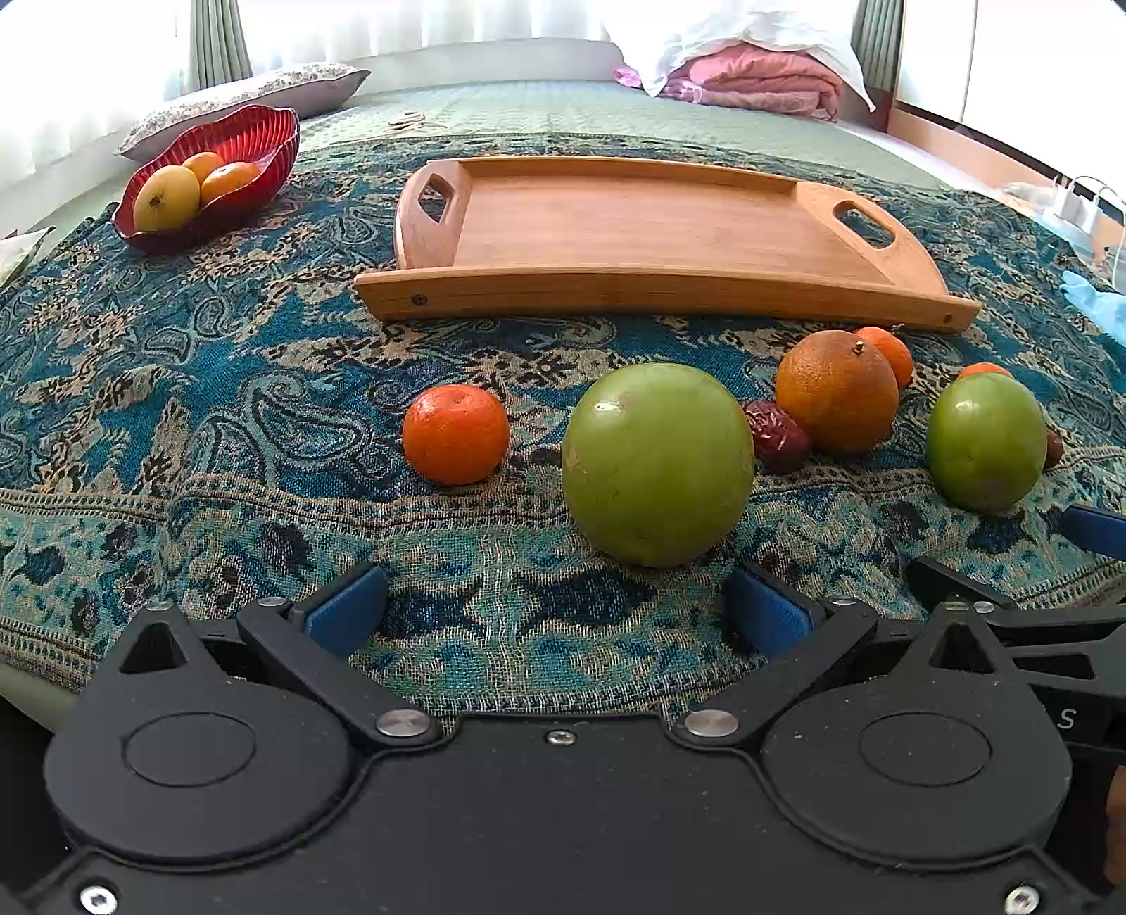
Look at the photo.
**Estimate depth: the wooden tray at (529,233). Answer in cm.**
It's about 32.3 cm away.

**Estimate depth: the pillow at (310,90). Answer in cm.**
It's about 99.5 cm away.

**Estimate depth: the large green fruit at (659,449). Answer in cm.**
It's about 13.1 cm away.

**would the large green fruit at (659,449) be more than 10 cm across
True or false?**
False

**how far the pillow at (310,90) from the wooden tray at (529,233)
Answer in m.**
Estimated: 1.181 m.

